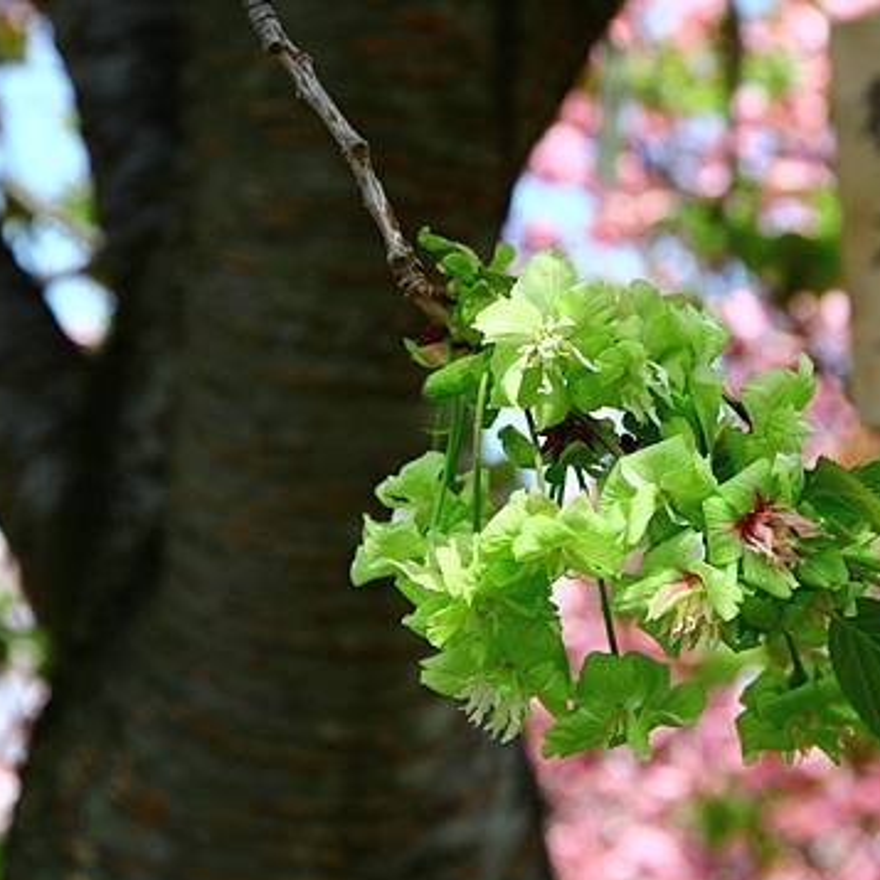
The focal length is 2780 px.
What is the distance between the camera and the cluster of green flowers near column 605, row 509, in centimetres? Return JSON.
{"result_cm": 59.7}

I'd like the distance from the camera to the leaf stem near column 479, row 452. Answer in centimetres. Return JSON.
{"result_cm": 61.9}

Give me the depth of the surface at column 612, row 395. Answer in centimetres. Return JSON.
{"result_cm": 61.0}

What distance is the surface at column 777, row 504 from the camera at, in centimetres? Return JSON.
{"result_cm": 59.9}

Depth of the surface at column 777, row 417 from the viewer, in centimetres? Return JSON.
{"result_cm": 62.4}

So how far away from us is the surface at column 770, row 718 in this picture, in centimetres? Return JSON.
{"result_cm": 68.7}

